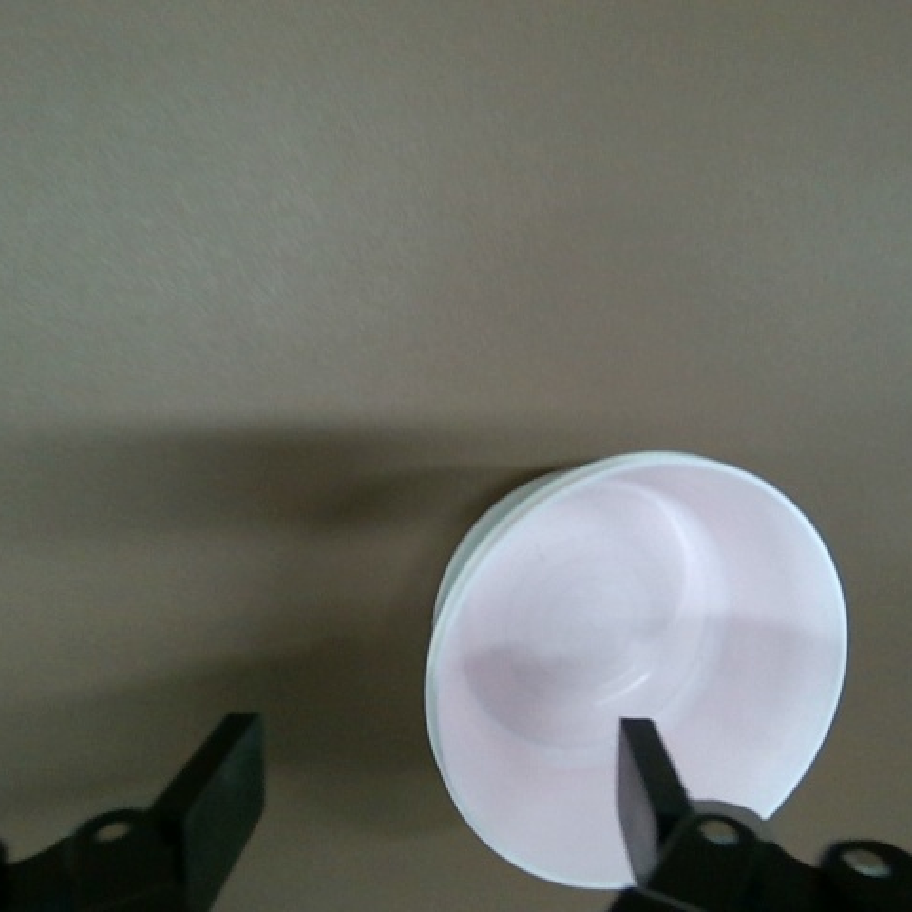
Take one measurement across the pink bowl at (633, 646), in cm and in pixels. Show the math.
Actual size ≈ 12.5 cm
Edges: (434, 754), (833, 562)
Size in the image = √((833 - 434)² + (754 - 562)²) = 443 px
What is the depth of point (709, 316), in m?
0.244
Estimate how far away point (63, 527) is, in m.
0.200
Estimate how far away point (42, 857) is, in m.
0.111
